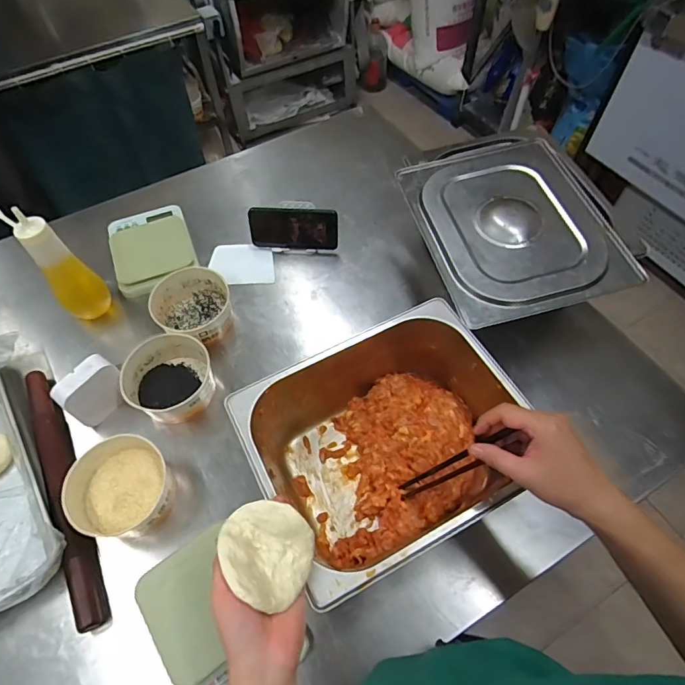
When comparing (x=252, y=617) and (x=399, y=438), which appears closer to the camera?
(x=252, y=617)

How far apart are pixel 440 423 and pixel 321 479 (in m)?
0.19

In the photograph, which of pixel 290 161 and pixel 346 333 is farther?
pixel 290 161

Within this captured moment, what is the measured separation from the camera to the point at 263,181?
3.435ft

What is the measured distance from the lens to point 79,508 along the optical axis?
620mm

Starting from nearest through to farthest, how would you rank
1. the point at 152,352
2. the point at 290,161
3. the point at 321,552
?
1. the point at 321,552
2. the point at 152,352
3. the point at 290,161

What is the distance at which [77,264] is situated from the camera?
29.26 inches

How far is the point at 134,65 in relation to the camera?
1.61 m

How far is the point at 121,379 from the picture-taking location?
0.68 meters

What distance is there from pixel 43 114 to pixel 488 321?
65.46 inches

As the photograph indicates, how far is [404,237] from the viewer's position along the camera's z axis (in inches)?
36.02

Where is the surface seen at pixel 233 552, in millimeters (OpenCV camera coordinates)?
(-100, 192, 415)

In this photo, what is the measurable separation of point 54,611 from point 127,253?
1.948 ft

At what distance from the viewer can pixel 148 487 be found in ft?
2.06

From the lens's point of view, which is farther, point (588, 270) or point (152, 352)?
point (152, 352)

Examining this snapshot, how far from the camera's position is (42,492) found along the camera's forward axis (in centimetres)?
62.1

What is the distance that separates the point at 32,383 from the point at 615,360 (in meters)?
0.95

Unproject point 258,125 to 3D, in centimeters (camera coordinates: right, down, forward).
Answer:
(-47.4, -122.0, 256.0)

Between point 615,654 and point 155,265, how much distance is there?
5.006 feet

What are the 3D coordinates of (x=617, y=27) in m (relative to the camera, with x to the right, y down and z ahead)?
(1.143, -1.307, 1.909)

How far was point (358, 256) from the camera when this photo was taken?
0.89 m

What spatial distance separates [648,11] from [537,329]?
177.9 centimetres

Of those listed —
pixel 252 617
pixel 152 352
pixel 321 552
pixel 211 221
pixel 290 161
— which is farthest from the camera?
pixel 290 161
